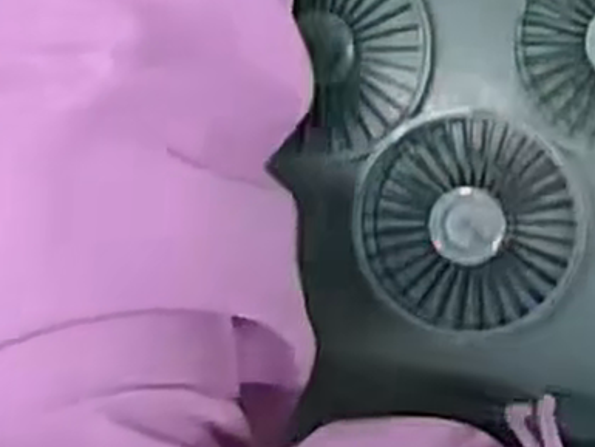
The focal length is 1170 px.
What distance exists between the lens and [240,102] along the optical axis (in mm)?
365

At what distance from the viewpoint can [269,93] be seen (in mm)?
381

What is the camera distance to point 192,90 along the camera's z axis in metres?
0.349

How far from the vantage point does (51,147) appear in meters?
0.321

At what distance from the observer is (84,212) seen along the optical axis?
316 millimetres

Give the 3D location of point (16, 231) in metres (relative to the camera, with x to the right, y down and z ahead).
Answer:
(-0.071, 0.002, 0.315)

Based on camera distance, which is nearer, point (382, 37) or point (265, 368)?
point (265, 368)

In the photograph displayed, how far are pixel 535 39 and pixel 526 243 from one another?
0.080 meters

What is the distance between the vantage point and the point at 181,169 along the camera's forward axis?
32.5cm

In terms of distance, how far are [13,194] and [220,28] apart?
3.36 inches

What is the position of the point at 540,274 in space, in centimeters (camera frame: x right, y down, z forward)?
(9.6, 2.0, 46.0)

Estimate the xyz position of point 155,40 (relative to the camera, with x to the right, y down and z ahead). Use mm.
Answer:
(-40, -52, 342)

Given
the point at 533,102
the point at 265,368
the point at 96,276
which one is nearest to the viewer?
the point at 96,276

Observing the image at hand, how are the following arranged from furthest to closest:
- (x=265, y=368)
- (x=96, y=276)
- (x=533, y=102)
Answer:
1. (x=533, y=102)
2. (x=265, y=368)
3. (x=96, y=276)

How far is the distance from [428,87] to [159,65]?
0.492 ft

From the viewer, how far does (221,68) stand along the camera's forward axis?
0.362 metres

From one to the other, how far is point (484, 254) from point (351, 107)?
0.082 metres

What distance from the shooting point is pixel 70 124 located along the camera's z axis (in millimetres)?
322

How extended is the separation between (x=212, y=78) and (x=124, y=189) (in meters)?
0.055

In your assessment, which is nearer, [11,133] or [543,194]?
[11,133]

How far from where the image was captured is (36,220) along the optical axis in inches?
12.42

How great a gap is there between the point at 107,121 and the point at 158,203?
0.085 feet

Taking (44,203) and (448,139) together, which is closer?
(44,203)
